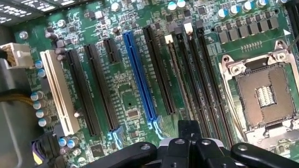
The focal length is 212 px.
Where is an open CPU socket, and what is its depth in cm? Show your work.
Position in the image: (266, 96)
Edge pixels: (255, 56), (279, 143)
Apparent span = √((279 - 255)² + (143 - 56)²) = 90 px
Real span ≈ 9.0 cm
Distance = focal length × real span / apparent span = 212 × 9.0 / 90 = 21.2 cm
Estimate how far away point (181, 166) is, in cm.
8.4
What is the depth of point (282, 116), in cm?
21.3
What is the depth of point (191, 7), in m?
0.214
